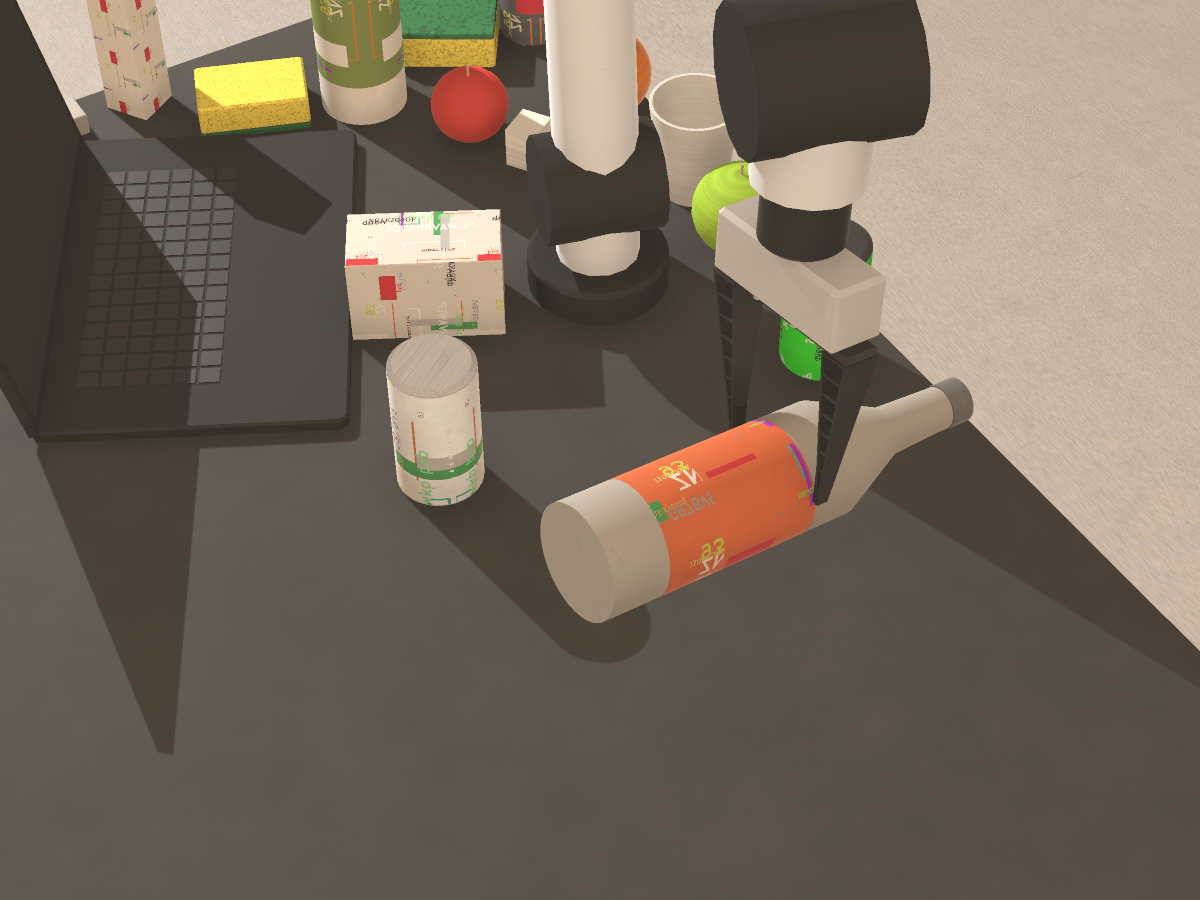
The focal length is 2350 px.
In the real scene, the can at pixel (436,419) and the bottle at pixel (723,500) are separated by 0.36 m, point to point.
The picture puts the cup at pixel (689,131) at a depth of 1.92 m.
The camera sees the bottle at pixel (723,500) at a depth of 1.39 m.
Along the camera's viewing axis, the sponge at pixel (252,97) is 2.05 m out.
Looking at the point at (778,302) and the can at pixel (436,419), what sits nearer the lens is the point at (778,302).
